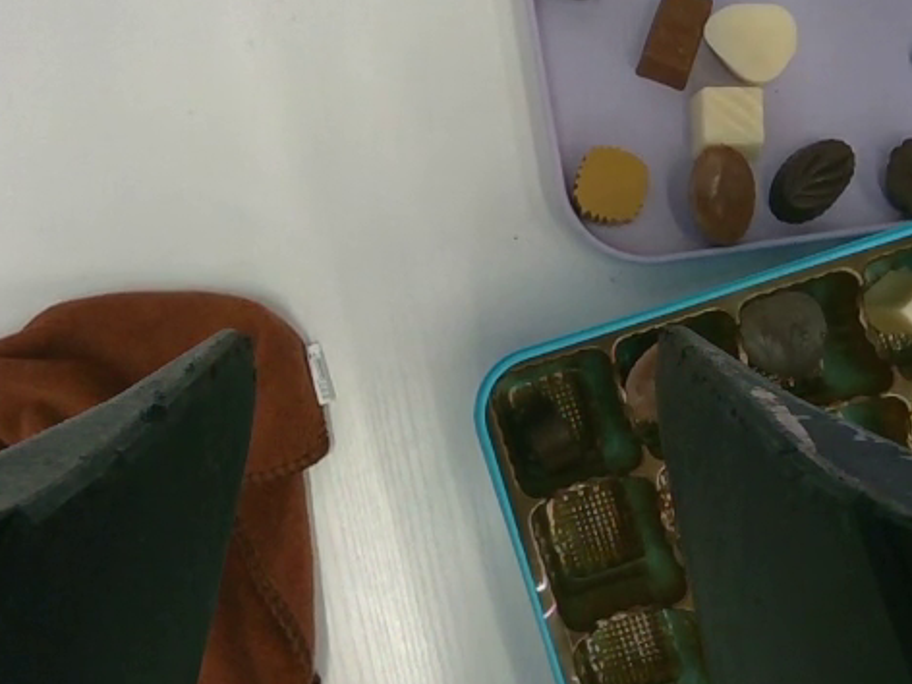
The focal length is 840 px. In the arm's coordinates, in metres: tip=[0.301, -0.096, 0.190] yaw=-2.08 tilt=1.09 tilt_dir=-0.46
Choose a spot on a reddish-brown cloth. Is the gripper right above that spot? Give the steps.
Reddish-brown cloth: at (93, 342)
Where the gripper would land: (487, 375)
Error right in the picture ≈ -0.155 m
Error up in the picture ≈ 0.015 m
Picture right, in the arm's axes = (cos(yaw), sin(yaw)) = (cos(-2.08), sin(-2.08)) = (-0.487, -0.873)
Picture up, in the arm's axes = (-sin(yaw), cos(yaw)) = (0.873, -0.487)
Move = error right * picture right + error up * picture up = -0.155 * (-0.487, -0.873) + 0.015 * (0.873, -0.487) = (0.089, 0.128) m
New position = tip + move = (0.301, -0.096) + (0.089, 0.128) = (0.390, 0.032) m
Distance to move = sqrt(0.089^2 + 0.128^2) = 0.156 m
Lined up (within 0.02 m)? 0.156 >= 0.02, so no
